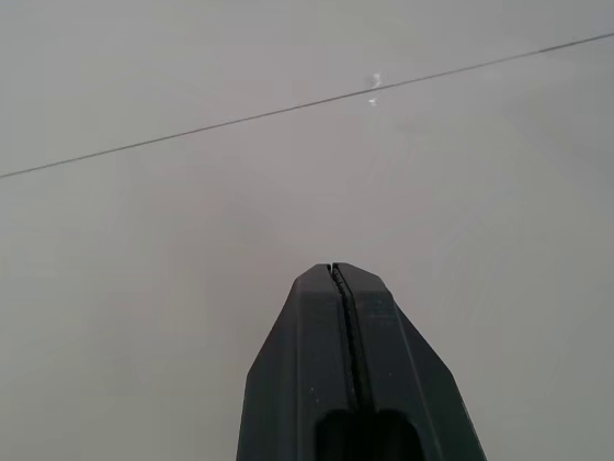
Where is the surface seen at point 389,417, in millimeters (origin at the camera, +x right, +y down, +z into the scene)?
(11, 25, 57)

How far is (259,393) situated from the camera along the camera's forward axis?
63 millimetres

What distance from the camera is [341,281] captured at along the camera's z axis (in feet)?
0.27

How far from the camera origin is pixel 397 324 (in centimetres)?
6.9

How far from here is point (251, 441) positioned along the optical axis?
5.7 cm

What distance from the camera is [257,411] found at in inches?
2.36

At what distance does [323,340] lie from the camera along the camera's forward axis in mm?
65

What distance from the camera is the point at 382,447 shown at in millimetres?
59

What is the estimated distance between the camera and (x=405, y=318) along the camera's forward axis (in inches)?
2.84

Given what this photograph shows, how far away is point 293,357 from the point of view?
0.06 meters

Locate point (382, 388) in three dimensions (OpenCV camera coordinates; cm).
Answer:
(1.0, 2.2, 5.9)

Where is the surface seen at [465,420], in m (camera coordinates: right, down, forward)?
(0.022, 0.026, 0.059)
